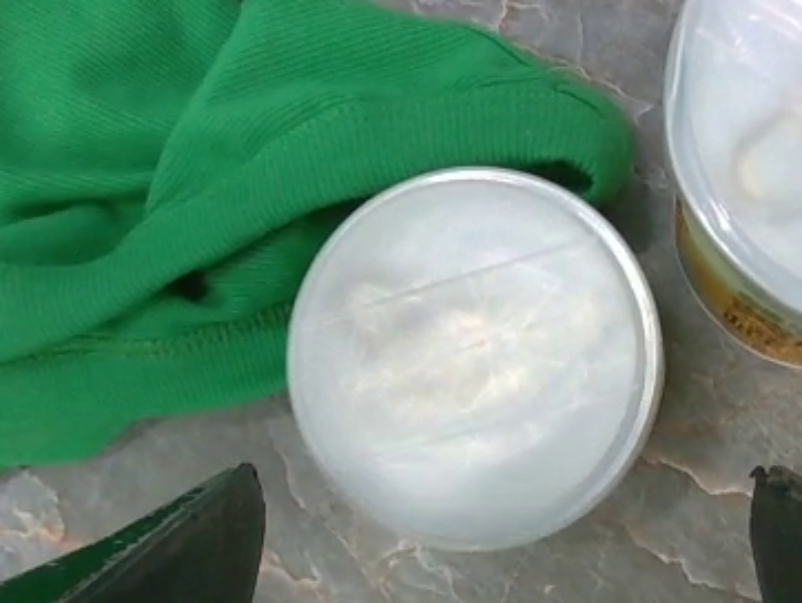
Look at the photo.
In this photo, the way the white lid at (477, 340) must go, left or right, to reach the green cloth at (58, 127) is left.
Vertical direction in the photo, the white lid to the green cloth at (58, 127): up.
